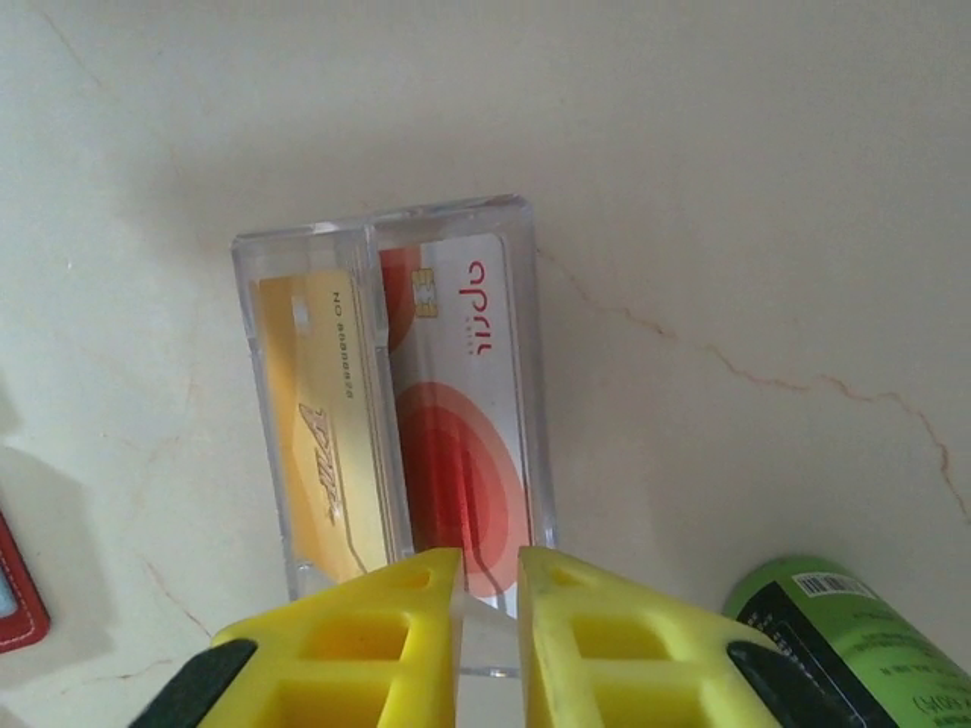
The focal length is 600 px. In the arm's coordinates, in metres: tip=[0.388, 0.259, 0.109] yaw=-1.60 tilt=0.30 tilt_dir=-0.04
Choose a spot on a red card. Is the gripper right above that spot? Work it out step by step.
Red card: pixel (25, 622)
Going straight down, the gripper lands at: (489, 489)
Gap right in the image ~ -0.154 m
Gap up in the image ~ -0.069 m
Image right, in the arm's axes = (cos(yaw), sin(yaw)) = (cos(-1.60), sin(-1.60)) = (-0.029, -1.000)
Image up, in the arm's axes = (-sin(yaw), cos(yaw)) = (1.000, -0.029)
Move = gap right * image right + gap up * image up = -0.154 * (-0.029, -1.000) + (-0.069) * (1.000, -0.029) = (-0.065, 0.156) m
Goal = tip + move = (0.388, 0.259) + (-0.065, 0.156) = (0.323, 0.415) m
Distance to move = sqrt((-0.065)**2 + 0.156**2) = 0.169 m
Lined up (within 0.02 m)? 0.169 >= 0.02, so no
